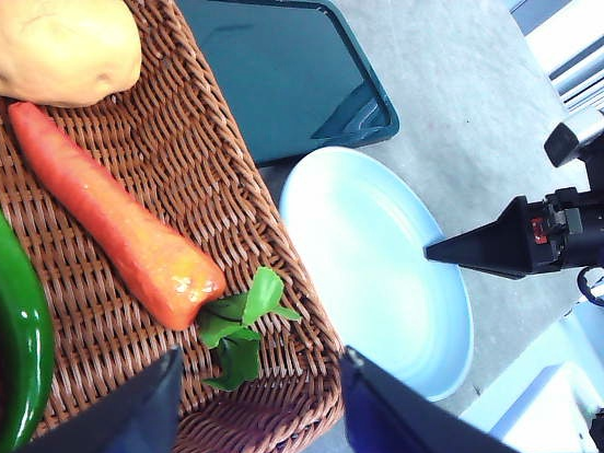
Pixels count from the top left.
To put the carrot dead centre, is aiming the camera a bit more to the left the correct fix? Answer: Yes.
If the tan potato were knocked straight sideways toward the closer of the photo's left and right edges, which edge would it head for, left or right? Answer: Left.
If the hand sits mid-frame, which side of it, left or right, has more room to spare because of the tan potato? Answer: Right.
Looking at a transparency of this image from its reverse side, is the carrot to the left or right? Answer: Right.
